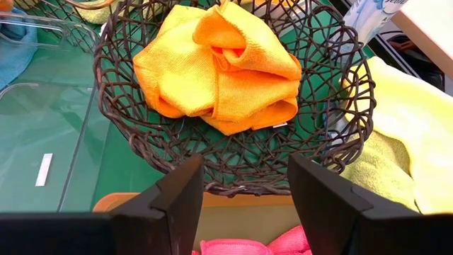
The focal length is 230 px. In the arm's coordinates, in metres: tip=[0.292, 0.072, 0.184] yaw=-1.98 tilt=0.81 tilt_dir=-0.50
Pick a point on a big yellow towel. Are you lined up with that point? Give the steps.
Big yellow towel: pixel (413, 119)
Where the gripper would land if it went straight down: (229, 194)
Gap right in the image ~ 0.285 m
Gap up in the image ~ 0.126 m
Image right, in the arm's axes = (cos(yaw), sin(yaw)) = (cos(-1.98), sin(-1.98)) = (-0.398, -0.917)
Image up, in the arm's axes = (-sin(yaw), cos(yaw)) = (0.917, -0.398)
Move = gap right * image right + gap up * image up = 0.285 * (-0.398, -0.917) + 0.126 * (0.917, -0.398) = (0.002, -0.311) m
New position = tip + move = (0.292, 0.072) + (0.002, -0.311) = (0.294, -0.239) m
Length of the move = sqrt(0.002**2 + (-0.311)**2) = 0.311 m
Lined up (within 0.02 m)? 0.311 >= 0.02, so no
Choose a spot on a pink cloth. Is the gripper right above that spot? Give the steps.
Pink cloth: pixel (290, 244)
Where the gripper would land if it went straight down: (229, 194)
Gap right in the image ~ 0.085 m
Gap up in the image ~ -0.038 m
Image right, in the arm's axes = (cos(yaw), sin(yaw)) = (cos(-1.98), sin(-1.98)) = (-0.398, -0.917)
Image up, in the arm's axes = (-sin(yaw), cos(yaw)) = (0.917, -0.398)
Move = gap right * image right + gap up * image up = 0.085 * (-0.398, -0.917) + (-0.038) * (0.917, -0.398) = (-0.069, -0.063) m
New position = tip + move = (0.292, 0.072) + (-0.069, -0.063) = (0.223, 0.009) m
Length of the move = sqrt((-0.069)**2 + (-0.063)**2) = 0.093 m
Lined up (within 0.02 m)? 0.093 >= 0.02, so no
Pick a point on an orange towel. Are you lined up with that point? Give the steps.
Orange towel: pixel (219, 73)
Where the gripper would land if it went straight down: (229, 194)
Gap right in the image ~ -0.007 m
Gap up in the image ~ 0.137 m
Image right, in the arm's axes = (cos(yaw), sin(yaw)) = (cos(-1.98), sin(-1.98)) = (-0.398, -0.917)
Image up, in the arm's axes = (-sin(yaw), cos(yaw)) = (0.917, -0.398)
Move = gap right * image right + gap up * image up = -0.007 * (-0.398, -0.917) + 0.137 * (0.917, -0.398) = (0.128, -0.048) m
New position = tip + move = (0.292, 0.072) + (0.128, -0.048) = (0.420, 0.024) m
Length of the move = sqrt(0.128**2 + (-0.048)**2) = 0.137 m
Lined up (within 0.02 m)? 0.137 >= 0.02, so no
